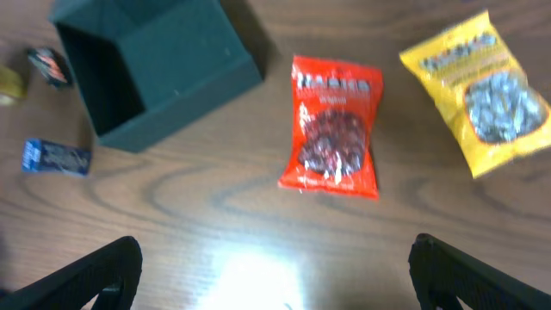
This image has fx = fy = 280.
How far do I shift left or right to line up with the packet at pixel (x=337, y=86)? Measure in centimetres. Round it. Count right as positive.
8

How far is the packet at pixel (x=337, y=86) in front of your fingers, counting only the gripper's forward direction? Measure in centimetres. Round it.
27

